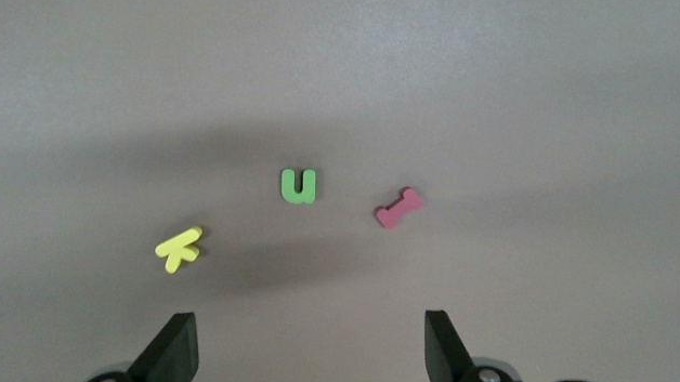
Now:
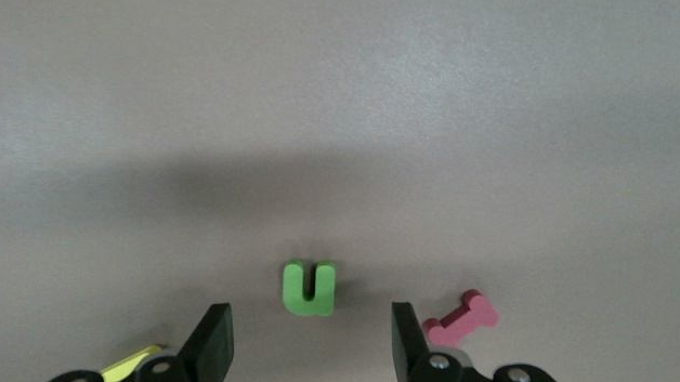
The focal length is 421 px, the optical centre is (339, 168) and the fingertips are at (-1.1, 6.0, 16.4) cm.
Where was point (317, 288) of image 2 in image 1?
[304, 184]
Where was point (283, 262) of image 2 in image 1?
[280, 168]
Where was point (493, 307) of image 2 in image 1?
[419, 197]
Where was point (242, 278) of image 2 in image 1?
[253, 180]
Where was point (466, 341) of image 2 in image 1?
[401, 220]
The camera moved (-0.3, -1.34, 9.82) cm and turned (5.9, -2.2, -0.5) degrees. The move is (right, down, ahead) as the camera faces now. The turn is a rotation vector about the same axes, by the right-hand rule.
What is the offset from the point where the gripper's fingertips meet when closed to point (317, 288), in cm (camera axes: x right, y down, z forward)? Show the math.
Same point in image 1: (304, 184)
Lens distortion: small
Without the rotation = (304, 184) rotated by (-5.9, 2.2, 0.5) degrees = (320, 227)
Parallax in y = 227 - 288 = -61 px
Pixels from centre = 227 - 168 = 59 px
Depth = (focal length · move down - pixels from centre · move ahead) / parallax = (421 · (-1.34) - 59 · 9.82) / (-61) = (-564.14 - 579.38) / (-61) = -1143.52 / (-61) = 18.7 cm
Right of the camera = (x - centre x) · depth / focal length = (317 - 339) · 18.7 / 421 = -1.0 cm
Down from the camera = (y - centre y) · depth / focal length = (288 - 168) · 18.7 / 421 = 5.3 cm
From the fingertips = (right, down, depth) - fingertips = (-1.0, 5.3, 18.7) - (-1.1, 6.0, 16.4) = (0.1, -0.7, 2.3) cm
Is that point where the fingertips would close? no
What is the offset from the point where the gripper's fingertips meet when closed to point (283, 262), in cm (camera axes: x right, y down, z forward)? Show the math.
Same point in image 1: (280, 168)
Lens distortion: small
Without the rotation = (280, 168) rotated by (-5.9, 2.2, 0.5) degrees = (296, 211)
Parallax in y = 211 - 262 = -51 px
Pixels from centre = 211 - 168 = 43 px
Depth = (focal length · move down - pixels from centre · move ahead) / parallax = (421 · (-1.34) - 43 · 9.82) / (-51) = (-564.14 - 422.26) / (-51) = -986.4 / (-51) = 19.3 cm
Right of the camera = (x - centre x) · depth / focal length = (283 - 339) · 19.3 / 421 = -2.6 cm
Down from the camera = (y - centre y) · depth / focal length = (262 - 168) · 19.3 / 421 = 4.3 cm
From the fingertips = (right, down, depth) - fingertips = (-2.6, 4.3, 19.3) - (-1.1, 6.0, 16.4) = (-1.5, -1.7, 2.9) cm
Is that point where the fingertips would close? no
